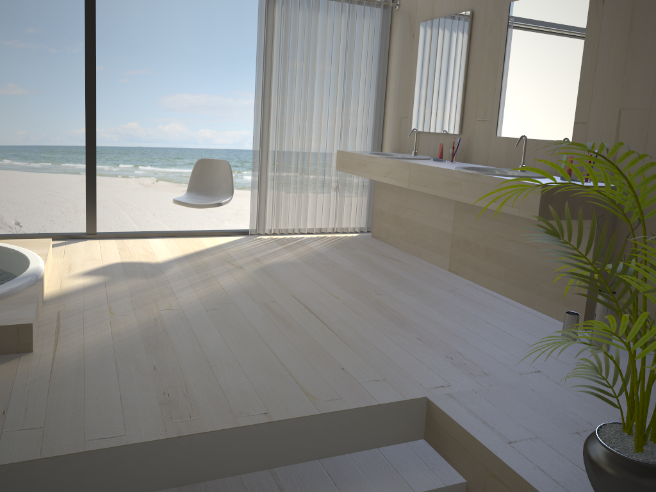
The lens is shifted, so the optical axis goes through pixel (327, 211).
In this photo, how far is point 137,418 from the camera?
1.88 m

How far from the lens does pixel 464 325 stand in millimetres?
2977

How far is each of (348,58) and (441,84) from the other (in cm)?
98

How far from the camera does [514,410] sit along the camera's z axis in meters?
2.09

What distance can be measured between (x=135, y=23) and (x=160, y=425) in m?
13.6

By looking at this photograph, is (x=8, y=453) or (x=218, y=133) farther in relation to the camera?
(x=218, y=133)

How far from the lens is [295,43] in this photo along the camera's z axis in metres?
4.66

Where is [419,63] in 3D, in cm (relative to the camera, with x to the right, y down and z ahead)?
(75, -121, 461)

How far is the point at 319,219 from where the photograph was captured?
198 inches

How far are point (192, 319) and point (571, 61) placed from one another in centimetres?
252

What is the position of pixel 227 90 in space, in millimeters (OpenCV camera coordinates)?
(-2580, -3119, 14501)

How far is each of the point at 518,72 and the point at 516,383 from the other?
2.10 meters

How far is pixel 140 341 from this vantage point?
2.51 m

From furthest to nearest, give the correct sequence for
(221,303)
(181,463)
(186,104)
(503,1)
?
(186,104)
(503,1)
(221,303)
(181,463)

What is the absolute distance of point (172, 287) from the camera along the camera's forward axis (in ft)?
10.8

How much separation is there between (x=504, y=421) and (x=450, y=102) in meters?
2.73

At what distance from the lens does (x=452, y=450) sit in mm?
2007

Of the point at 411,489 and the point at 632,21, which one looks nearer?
the point at 411,489

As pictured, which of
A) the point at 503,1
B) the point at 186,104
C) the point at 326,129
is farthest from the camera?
the point at 186,104

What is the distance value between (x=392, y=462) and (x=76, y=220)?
532 inches

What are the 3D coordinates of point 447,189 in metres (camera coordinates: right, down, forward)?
(0.72, -0.13, 3.42)

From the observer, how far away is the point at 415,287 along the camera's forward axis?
3611mm

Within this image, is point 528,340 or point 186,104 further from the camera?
point 186,104
